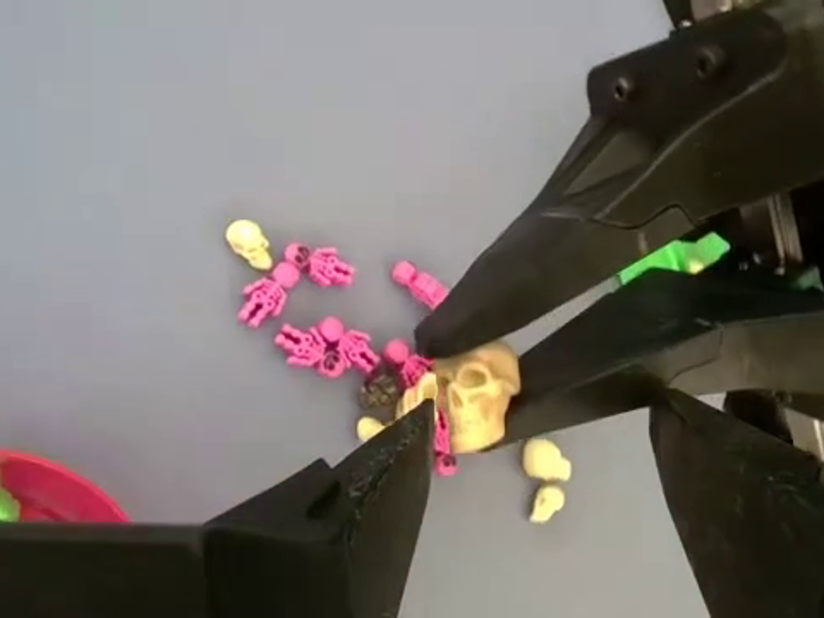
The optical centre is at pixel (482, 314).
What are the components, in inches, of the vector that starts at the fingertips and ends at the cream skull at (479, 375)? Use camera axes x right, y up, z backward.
(-0.4, 0.3, 0.2)
